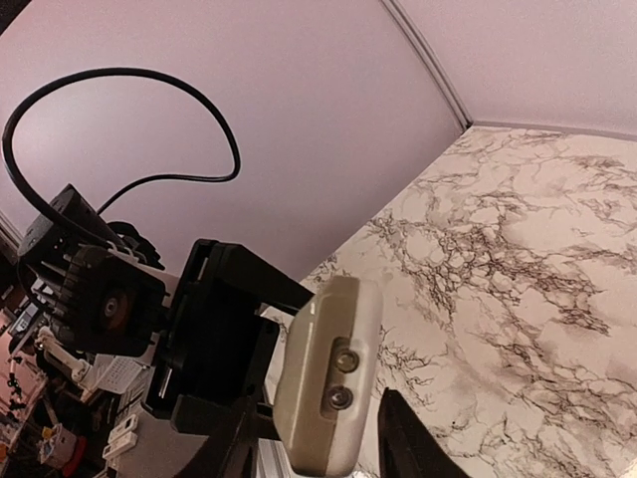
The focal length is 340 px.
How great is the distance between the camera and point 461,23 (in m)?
0.566

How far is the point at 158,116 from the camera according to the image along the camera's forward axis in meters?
0.628

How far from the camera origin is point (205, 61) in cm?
62.4

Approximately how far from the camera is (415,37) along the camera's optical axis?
71.3cm

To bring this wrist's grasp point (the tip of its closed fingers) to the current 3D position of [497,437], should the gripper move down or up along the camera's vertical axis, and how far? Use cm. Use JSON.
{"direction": "down", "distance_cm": 14.1}

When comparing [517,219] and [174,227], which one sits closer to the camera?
[517,219]

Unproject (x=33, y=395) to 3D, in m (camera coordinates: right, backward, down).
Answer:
(-2.657, -2.289, 1.522)

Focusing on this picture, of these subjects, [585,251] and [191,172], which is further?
[191,172]

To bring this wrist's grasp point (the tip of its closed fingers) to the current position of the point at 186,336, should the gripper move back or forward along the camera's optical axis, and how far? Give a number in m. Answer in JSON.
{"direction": "forward", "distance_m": 0.063}

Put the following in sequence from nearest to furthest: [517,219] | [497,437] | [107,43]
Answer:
[497,437]
[517,219]
[107,43]

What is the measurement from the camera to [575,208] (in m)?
0.376

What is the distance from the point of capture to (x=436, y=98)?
0.793m

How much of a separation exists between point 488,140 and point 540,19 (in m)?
0.297

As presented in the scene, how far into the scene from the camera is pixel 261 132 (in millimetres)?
699

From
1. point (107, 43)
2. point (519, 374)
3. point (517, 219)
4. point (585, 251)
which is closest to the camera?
point (519, 374)

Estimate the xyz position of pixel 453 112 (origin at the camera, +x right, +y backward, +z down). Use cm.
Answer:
(37.6, -81.0, -32.8)

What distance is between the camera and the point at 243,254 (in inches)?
6.41

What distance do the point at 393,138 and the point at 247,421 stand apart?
794 mm

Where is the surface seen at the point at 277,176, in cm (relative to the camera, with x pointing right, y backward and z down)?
(-7.2, -73.3, -13.0)

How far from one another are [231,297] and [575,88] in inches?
25.07

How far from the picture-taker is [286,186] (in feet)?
2.444

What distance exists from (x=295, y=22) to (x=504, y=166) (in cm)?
52.6

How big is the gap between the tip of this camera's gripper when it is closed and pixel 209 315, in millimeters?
87

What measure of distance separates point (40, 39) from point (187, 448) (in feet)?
2.946

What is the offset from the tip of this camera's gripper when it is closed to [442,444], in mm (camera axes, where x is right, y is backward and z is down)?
(133, -196, 161)

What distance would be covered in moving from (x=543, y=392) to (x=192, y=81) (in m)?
0.762
